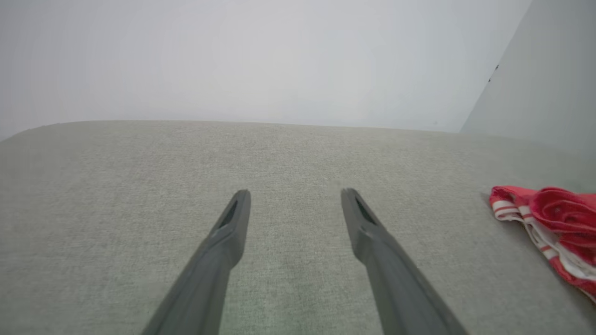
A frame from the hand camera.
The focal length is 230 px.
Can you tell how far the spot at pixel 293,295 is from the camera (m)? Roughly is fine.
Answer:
0.15
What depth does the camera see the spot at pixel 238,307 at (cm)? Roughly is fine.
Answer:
14
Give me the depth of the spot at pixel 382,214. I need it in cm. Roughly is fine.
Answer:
20
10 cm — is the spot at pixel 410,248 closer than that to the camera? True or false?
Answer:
False.
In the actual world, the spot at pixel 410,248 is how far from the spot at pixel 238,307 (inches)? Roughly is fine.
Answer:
5
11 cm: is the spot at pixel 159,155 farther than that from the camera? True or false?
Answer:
True.
